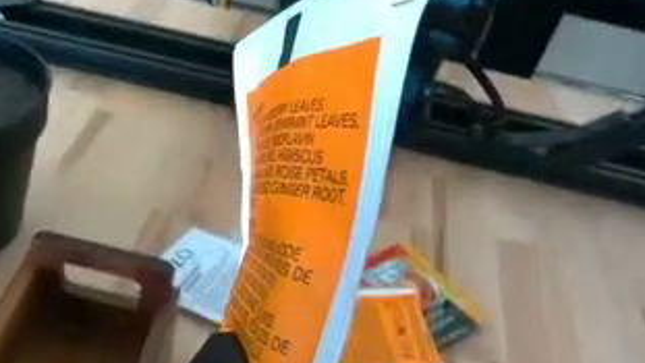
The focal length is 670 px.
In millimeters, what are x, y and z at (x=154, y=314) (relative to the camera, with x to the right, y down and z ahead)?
(-80, 63, 308)

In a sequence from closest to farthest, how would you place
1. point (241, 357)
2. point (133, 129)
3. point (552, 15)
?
point (241, 357) < point (133, 129) < point (552, 15)

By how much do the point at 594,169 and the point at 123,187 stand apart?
0.361 metres

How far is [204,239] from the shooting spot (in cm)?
41.6

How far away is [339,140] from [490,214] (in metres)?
0.444

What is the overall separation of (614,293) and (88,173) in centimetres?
36.2

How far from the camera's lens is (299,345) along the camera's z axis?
3.32 inches

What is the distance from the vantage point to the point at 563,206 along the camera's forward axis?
547 millimetres

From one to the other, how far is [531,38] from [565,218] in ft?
1.399

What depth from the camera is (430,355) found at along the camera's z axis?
0.380 meters

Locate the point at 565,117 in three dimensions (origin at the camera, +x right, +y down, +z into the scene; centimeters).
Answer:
(21.4, -5.6, 66.4)

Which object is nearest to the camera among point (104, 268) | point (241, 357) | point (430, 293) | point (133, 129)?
point (241, 357)

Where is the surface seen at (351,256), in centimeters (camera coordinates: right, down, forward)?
(0.3, 0.9, 8.3)

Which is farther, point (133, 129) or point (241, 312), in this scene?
point (133, 129)

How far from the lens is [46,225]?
0.395 m

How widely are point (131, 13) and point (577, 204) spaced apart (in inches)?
16.60

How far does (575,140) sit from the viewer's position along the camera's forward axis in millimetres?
552

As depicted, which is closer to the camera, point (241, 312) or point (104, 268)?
point (241, 312)

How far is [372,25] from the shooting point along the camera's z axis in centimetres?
9.2

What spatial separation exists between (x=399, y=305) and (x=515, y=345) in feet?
0.238

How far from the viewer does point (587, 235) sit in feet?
1.719

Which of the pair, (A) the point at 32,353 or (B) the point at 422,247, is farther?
(B) the point at 422,247

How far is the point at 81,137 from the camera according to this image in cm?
47.5
